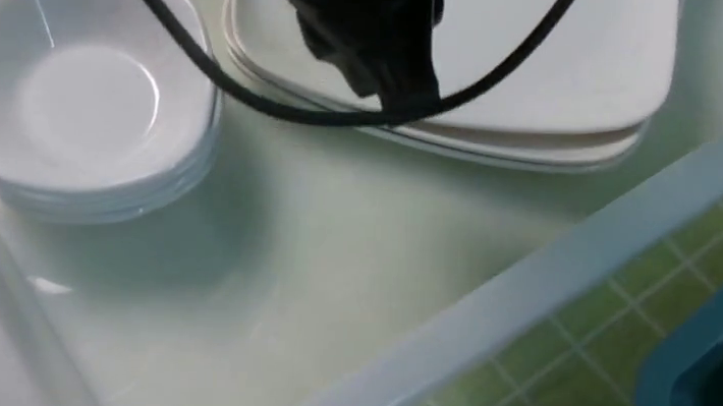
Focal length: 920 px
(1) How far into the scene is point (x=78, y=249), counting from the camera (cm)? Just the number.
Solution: 47.0
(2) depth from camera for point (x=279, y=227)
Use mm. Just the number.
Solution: 485
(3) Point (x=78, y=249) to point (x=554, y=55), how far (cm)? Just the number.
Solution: 27.2
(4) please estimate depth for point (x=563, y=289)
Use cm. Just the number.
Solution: 33.0
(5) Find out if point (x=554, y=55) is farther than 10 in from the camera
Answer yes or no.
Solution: Yes
